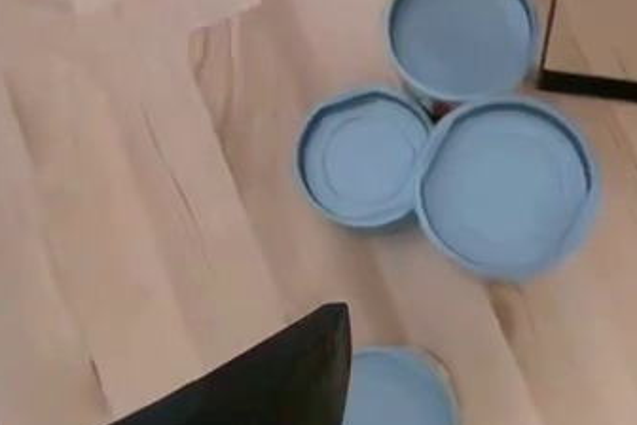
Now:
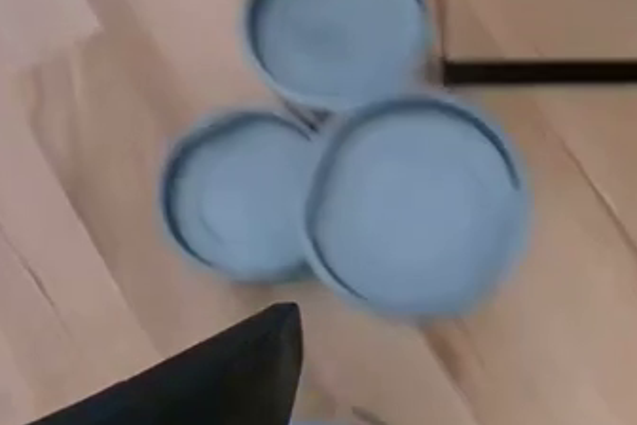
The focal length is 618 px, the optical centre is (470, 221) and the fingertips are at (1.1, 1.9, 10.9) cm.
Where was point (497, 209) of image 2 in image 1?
[569, 203]
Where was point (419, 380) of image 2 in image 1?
[479, 332]
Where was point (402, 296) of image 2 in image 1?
[480, 260]
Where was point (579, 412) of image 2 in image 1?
[607, 380]
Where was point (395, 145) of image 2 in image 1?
[496, 137]
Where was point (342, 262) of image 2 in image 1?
[440, 223]
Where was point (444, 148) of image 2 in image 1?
[535, 146]
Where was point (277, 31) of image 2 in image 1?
[411, 29]
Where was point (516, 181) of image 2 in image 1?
[590, 182]
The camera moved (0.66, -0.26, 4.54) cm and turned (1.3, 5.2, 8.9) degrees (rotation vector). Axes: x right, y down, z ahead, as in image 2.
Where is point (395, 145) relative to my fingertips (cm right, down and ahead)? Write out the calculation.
Same point in image 1: (496, 137)
Lens distortion: small
With the camera's turn undone = (496, 137) rotated by (-1.3, -5.2, -8.9) degrees = (428, 152)
Parallax in x = 428 − 395 = 33 px
Pixels from centre = 428 − 470 = -42 px
Depth = (focal length × move right − pixels from centre × move ahead) / parallax = (618 × 0.66 − (-42) × 4.54) / 33 = (407.88 − (-190.68)) / 33 = 598.56 / 33 = 18.1 cm
Right of the camera = (x − centre x) × depth / focal length = (395 − 470) × 18.1 / 618 = -2.2 cm
Down from the camera = (y − centre y) × depth / focal length = (145 − 221) × 18.1 / 618 = -2.2 cm
From the fingertips = (right, down, depth) − fingertips = (-2.2, -2.2, 18.1) − (1.1, 1.9, 10.9) = (-3.3, -4.1, 7.2) cm
If I closed now, would that point be between the fingertips? no
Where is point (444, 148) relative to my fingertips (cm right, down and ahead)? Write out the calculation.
Same point in image 1: (535, 146)
Lens distortion: small
With the camera's turn undone = (535, 146) rotated by (-1.3, -5.2, -8.9) degrees = (468, 156)
Parallax in x = 468 − 444 = 24 px
Pixels from centre = 468 − 470 = -2 px
Depth = (focal length × move right − pixels from centre × move ahead) / parallax = (618 × 0.66 − (-2) × 4.54) / 24 = (407.88 − (-9.08)) / 24 = 416.96 / 24 = 17.4 cm
Right of the camera = (x − centre x) × depth / focal length = (444 − 470) × 17.4 / 618 = -0.7 cm
Down from the camera = (y − centre y) × depth / focal length = (148 − 221) × 17.4 / 618 = -2.1 cm
From the fingertips = (right, down, depth) − fingertips = (-0.7, -2.1, 17.4) − (1.1, 1.9, 10.9) = (-1.8, -4.0, 6.5) cm
If I closed now, would that point be between the fingertips? no
